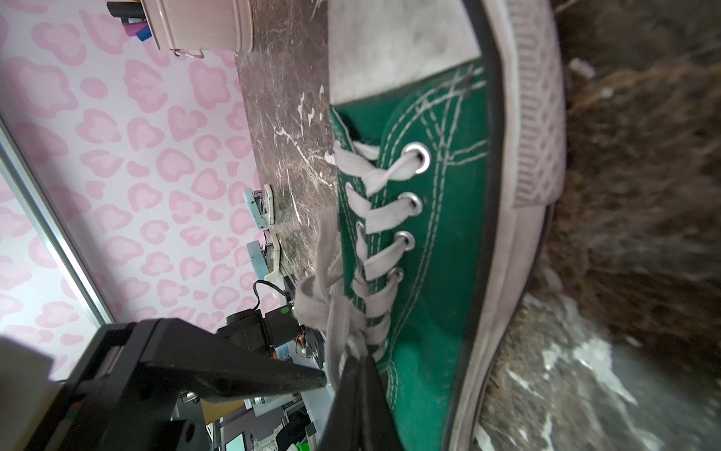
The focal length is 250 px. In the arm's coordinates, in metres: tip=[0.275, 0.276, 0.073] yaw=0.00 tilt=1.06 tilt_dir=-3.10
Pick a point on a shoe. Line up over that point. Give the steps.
Shoe: pixel (449, 107)
Spot straight below the gripper: (426, 330)
Error right in the image ~ -0.001 m
Error up in the image ~ 0.083 m
Image right, in the arm's axes = (cos(yaw), sin(yaw)) = (cos(0.00), sin(0.00)) = (1.000, 0.000)
Image up, in the arm's axes = (-sin(yaw), cos(yaw)) = (0.000, 1.000)
Move = error right * image right + error up * image up = -0.001 * (1.000, 0.000) + 0.083 * (0.000, 1.000) = (-0.001, 0.083) m
Goal = tip + move = (0.275, 0.276) + (-0.001, 0.083) = (0.274, 0.359) m
Length of the move = sqrt((-0.001)**2 + 0.083**2) = 0.083 m
Lined up already (within 0.02 m)? 0.083 >= 0.02, so no
